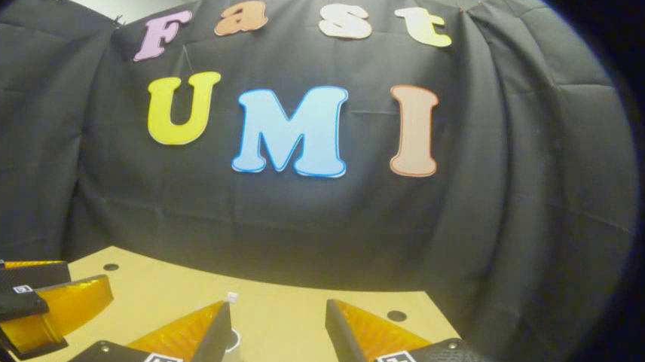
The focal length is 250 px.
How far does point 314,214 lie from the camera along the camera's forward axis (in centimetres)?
68.2

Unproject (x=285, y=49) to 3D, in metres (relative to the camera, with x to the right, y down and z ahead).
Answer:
(-0.106, -0.525, 0.725)

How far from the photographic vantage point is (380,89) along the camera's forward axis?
2.256ft

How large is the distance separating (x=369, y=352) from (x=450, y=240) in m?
0.695

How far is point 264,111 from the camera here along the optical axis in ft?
2.330

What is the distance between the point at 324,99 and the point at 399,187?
0.362 m

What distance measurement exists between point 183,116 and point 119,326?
0.760m

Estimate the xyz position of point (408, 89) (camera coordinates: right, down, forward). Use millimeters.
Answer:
(280, -325, 680)

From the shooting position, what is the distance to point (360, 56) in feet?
2.307

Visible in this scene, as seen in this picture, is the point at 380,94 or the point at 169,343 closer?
the point at 169,343

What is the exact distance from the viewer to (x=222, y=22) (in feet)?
2.434

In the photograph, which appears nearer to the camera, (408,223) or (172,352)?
(172,352)

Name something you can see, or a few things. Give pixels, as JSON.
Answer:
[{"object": "cup", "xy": [230, 351]}]

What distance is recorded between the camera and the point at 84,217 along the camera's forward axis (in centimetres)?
66.9

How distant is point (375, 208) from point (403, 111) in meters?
0.337

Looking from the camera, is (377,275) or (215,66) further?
(215,66)

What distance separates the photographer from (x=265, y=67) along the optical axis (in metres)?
0.726

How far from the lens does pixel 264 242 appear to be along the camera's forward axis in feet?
2.282
